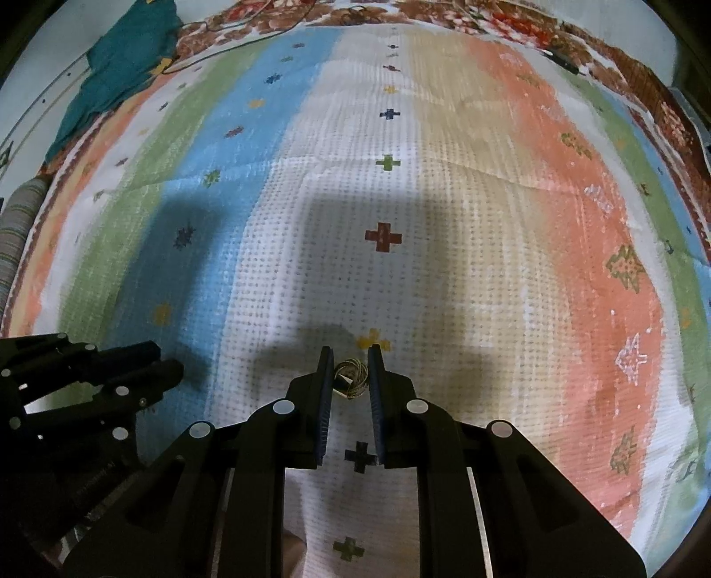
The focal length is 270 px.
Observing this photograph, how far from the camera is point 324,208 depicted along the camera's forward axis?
0.160 meters

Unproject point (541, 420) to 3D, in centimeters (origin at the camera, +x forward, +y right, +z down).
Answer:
(11.0, 10.1, 7.0)

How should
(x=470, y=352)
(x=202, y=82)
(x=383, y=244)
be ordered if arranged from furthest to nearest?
(x=202, y=82)
(x=383, y=244)
(x=470, y=352)

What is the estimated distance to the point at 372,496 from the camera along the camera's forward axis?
0.104 meters

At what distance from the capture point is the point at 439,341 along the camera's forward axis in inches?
5.09

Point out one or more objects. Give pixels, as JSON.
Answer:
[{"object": "teal cloth", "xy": [119, 75]}]

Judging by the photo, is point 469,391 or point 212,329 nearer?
point 469,391

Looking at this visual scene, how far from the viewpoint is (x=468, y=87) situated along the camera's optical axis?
0.698 ft

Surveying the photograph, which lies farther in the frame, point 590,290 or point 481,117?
point 481,117

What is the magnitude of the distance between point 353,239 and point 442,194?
0.210 ft

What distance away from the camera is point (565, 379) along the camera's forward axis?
116 millimetres

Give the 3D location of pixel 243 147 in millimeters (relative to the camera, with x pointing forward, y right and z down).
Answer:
(196, -95, -121)

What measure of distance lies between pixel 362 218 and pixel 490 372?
4.33 inches

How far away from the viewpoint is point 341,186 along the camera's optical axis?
0.542 feet

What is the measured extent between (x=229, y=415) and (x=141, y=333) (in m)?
0.092

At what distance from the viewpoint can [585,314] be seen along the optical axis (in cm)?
12.6

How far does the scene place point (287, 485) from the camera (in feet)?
0.361

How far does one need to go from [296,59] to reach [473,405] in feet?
1.369
